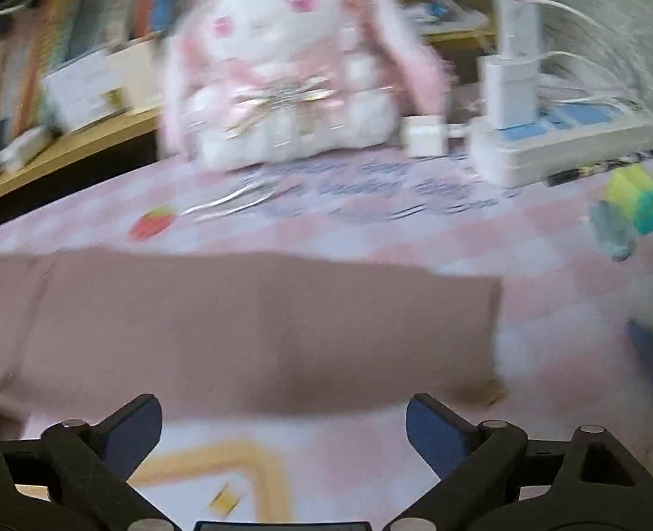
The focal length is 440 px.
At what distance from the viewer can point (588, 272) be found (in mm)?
220

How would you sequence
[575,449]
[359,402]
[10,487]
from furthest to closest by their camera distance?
[359,402]
[575,449]
[10,487]

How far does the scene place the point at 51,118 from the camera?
43.0 cm

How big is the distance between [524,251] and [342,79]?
169mm

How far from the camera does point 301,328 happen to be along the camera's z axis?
22.7 centimetres

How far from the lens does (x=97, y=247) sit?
12.47 inches

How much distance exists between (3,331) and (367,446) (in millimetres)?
268

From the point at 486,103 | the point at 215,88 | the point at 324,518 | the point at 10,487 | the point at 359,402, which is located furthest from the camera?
the point at 215,88

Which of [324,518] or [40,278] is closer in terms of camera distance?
[324,518]

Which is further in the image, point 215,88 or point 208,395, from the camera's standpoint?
point 215,88

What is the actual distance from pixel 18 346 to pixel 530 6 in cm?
52.5

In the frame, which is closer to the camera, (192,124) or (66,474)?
(66,474)

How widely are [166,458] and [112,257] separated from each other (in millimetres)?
171

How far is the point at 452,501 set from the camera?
62 mm

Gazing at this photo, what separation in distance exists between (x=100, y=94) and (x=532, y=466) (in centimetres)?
49.5

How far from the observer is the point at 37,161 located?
0.413 meters

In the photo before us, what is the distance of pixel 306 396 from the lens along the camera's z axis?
0.201 meters

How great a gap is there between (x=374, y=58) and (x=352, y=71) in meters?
0.019

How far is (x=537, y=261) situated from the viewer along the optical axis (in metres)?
0.234

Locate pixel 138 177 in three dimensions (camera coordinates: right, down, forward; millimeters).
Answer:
(-177, -86, 394)

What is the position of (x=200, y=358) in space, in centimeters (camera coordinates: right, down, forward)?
(-6.7, 4.9, 22.7)

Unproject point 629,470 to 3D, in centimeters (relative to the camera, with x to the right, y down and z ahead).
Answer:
(6.1, 3.8, 6.6)

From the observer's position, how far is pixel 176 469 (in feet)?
0.603
